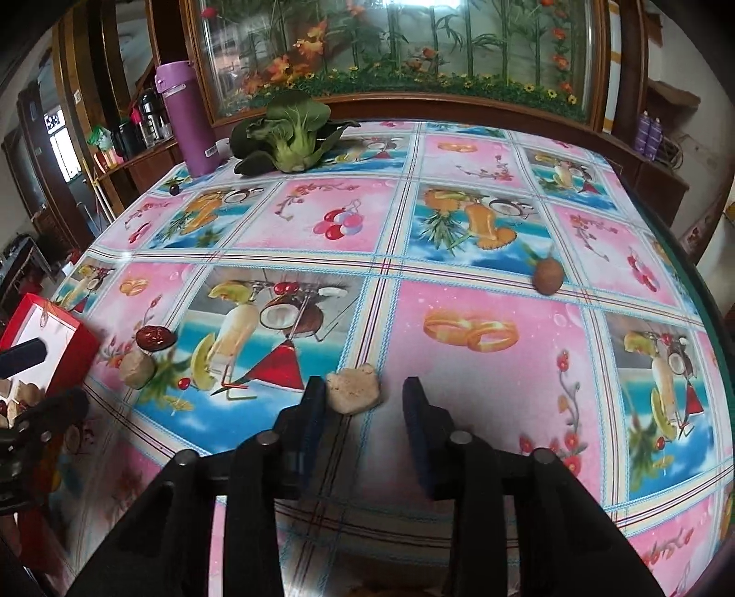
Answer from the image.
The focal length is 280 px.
Prompt: How much extra depth does the tiny dark fruit located at (174, 188) have over the dark red date located at (155, 339)? I need it in inches.
Response: about 7.3 in

Prompt: closer one? the fruit-print tablecloth located at (477, 294) / the surface at (318, 252)
Response: the fruit-print tablecloth located at (477, 294)

Prompt: Give me the depth of the small brown round fruit located at (547, 277). I need it in inches.
Response: about 5.8 in

Prompt: Checking: how far is the surface at (568, 319) from my camera right now? I need it in inches.
Response: about 5.6 in

